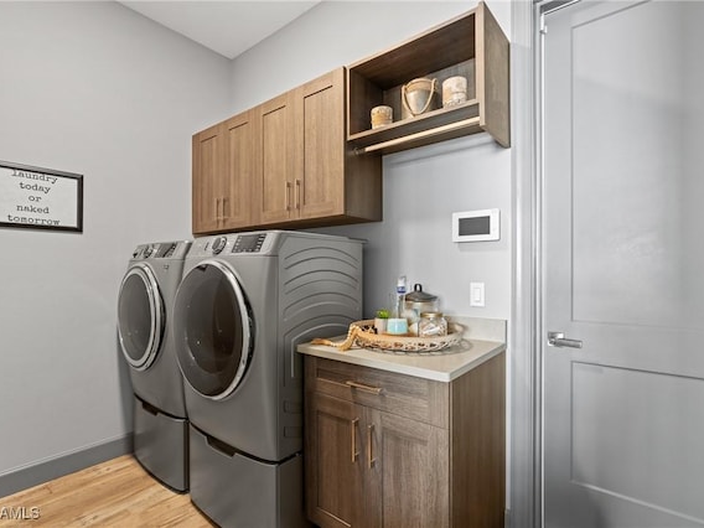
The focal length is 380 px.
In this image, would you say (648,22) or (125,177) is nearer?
(648,22)

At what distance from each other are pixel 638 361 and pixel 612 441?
0.34m

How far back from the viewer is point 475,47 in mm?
1640

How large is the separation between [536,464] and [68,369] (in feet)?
8.30

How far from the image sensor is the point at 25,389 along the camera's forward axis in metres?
2.05

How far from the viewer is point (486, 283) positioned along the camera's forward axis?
5.78 feet

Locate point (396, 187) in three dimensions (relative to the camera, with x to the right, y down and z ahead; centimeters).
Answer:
(24, -42, 208)

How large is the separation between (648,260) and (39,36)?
3195mm

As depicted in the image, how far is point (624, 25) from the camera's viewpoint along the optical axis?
59.7 inches

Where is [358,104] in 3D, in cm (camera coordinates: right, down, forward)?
(3, -81, 194)

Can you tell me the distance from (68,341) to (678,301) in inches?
117

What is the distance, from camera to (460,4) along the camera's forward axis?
1.83 meters

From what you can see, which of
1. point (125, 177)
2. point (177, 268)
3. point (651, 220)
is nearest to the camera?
point (651, 220)

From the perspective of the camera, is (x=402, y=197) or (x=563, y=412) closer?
(x=563, y=412)

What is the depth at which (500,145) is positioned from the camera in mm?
1719

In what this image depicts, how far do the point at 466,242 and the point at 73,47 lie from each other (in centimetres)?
251

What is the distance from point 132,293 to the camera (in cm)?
223

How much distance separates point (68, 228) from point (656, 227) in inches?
114

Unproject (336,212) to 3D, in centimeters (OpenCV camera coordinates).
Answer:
(-8, -26, 190)

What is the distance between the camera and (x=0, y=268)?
1981 mm

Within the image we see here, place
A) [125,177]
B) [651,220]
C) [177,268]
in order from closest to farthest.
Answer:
[651,220], [177,268], [125,177]

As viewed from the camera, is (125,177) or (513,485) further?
(125,177)

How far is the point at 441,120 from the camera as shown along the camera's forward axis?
1.73 m
